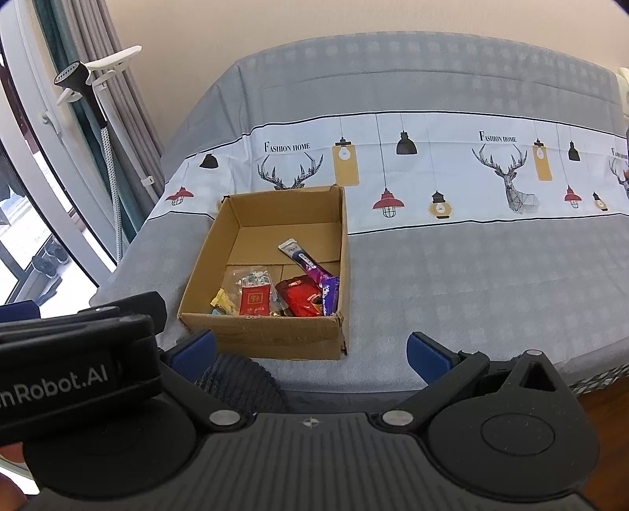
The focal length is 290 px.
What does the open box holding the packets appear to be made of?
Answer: Brown cardboard
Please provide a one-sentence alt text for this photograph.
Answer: A robotic gripper faces an open cardboard box of colourful wrapped snacks resting on a grey covered sofa.
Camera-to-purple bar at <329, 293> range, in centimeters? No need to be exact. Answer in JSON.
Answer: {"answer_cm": 51}
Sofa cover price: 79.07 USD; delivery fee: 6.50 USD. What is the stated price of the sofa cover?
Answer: The stated price of the sofa cover is 79.07 USD.
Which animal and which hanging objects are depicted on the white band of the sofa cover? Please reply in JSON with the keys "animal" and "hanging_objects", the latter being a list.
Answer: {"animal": "deer", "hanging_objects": ["lamps", "clocks"]}
